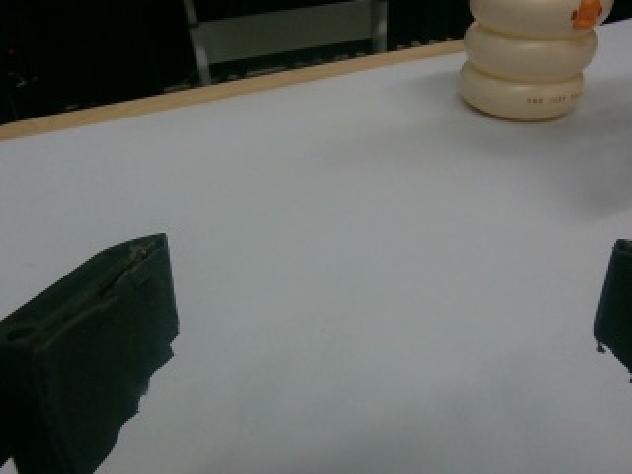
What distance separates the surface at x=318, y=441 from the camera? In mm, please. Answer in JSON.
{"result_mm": 155}

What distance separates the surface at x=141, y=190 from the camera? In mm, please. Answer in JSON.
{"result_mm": 292}

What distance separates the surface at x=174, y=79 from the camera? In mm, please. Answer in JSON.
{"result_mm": 1624}

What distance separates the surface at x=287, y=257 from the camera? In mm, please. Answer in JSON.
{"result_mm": 232}

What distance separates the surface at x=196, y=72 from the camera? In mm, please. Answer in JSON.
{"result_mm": 1603}

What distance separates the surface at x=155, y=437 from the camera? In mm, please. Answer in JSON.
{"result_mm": 161}

